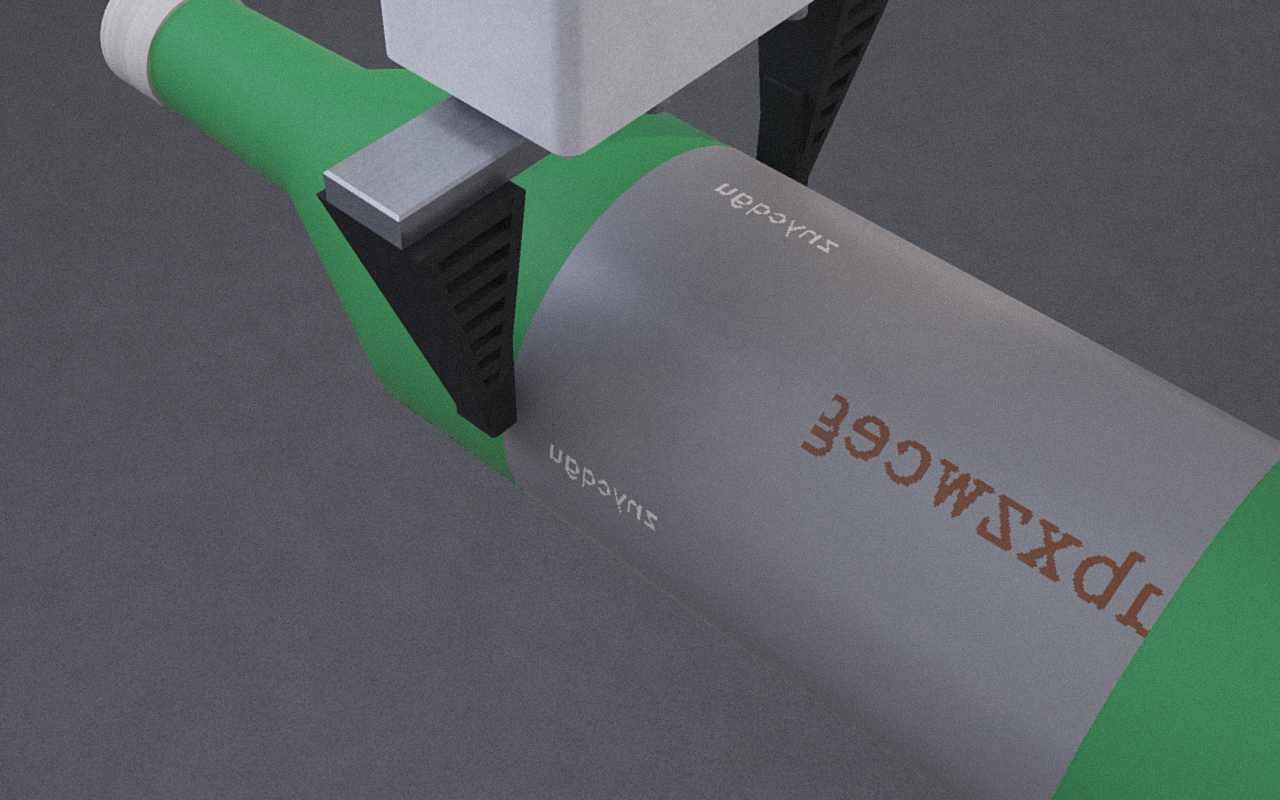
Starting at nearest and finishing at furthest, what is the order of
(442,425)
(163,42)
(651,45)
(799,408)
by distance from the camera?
1. (651,45)
2. (799,408)
3. (442,425)
4. (163,42)

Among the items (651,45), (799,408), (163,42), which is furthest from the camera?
(163,42)

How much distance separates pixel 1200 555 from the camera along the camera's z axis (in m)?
0.214

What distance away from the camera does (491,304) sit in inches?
9.29

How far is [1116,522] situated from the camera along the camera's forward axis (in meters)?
0.218

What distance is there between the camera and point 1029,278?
2.020m

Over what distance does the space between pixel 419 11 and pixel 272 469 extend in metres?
1.605

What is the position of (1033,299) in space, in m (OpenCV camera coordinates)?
(0.505, -0.129, 1.992)

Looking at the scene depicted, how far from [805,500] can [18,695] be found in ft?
4.915

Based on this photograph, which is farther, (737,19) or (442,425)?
(442,425)

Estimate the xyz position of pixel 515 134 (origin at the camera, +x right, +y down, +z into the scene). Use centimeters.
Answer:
(-1.8, -3.8, 22.2)

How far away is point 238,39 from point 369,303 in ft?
0.280

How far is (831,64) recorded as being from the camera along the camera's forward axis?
11.11 inches

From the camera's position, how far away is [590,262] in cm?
25.9

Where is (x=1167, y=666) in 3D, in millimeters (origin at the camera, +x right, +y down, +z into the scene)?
(71, 36, 210)

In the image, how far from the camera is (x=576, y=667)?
1.594m

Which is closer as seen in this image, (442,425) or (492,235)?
(492,235)

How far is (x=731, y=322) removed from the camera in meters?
0.247

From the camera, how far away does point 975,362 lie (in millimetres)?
237

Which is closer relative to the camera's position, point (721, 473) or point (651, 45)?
point (651, 45)

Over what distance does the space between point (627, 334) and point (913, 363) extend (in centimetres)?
4.7

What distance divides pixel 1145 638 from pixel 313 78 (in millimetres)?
201
